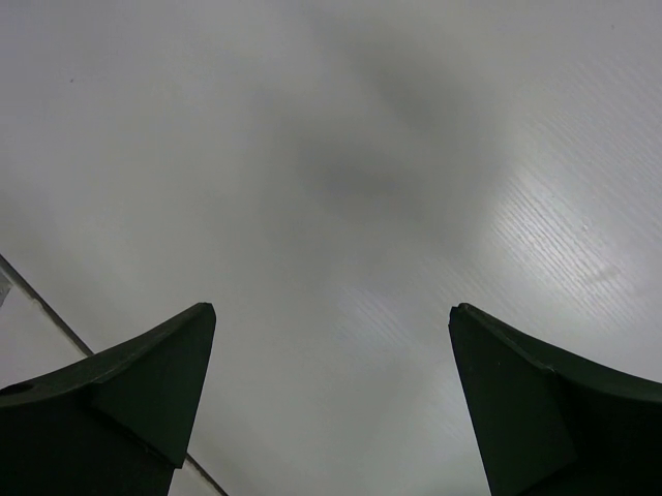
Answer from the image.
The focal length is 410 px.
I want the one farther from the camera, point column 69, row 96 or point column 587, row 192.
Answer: point column 69, row 96
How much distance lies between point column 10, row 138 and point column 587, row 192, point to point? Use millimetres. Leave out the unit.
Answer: 495
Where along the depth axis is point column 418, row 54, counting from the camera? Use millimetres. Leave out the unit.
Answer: 271
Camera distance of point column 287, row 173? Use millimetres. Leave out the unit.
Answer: 316
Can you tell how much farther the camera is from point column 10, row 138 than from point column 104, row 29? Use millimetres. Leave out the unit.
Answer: 54
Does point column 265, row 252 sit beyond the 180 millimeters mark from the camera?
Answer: yes
